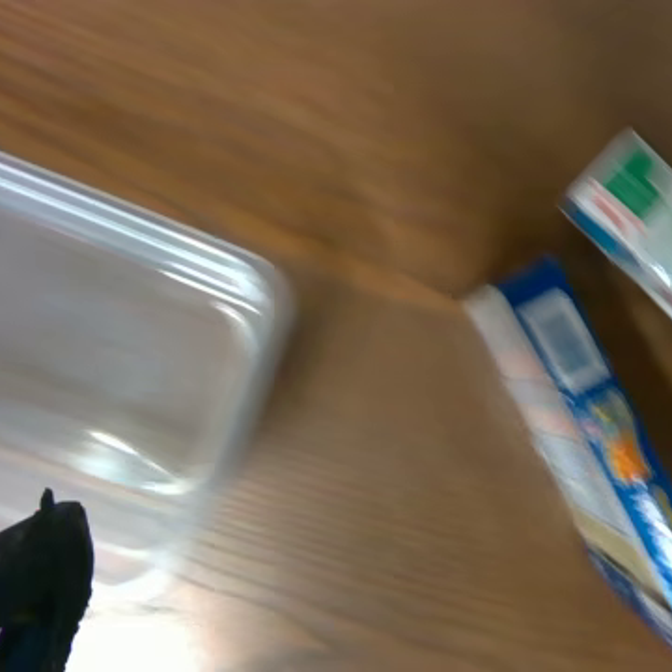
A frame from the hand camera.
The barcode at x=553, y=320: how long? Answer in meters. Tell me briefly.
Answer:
Taking its longest dimension, the barcode at x=553, y=320 measures about 0.037 m.
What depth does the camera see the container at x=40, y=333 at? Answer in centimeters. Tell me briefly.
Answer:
The container at x=40, y=333 is at a depth of 30.4 cm.
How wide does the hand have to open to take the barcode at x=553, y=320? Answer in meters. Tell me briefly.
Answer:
The barcode at x=553, y=320 is roughly 0.019 m across.
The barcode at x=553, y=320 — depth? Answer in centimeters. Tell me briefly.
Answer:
Relative to the camera, the barcode at x=553, y=320 sits at a depth of 22.7 cm.
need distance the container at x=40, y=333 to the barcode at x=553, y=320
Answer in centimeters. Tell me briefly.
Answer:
The 3D distance between the container at x=40, y=333 and the barcode at x=553, y=320 comes to 25.0 cm.
